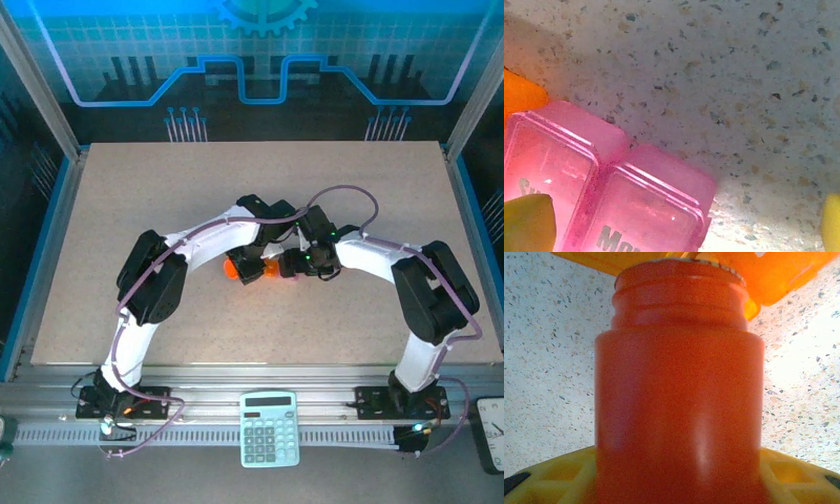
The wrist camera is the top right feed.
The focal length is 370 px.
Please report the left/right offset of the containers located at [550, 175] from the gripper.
3.5 centimetres left
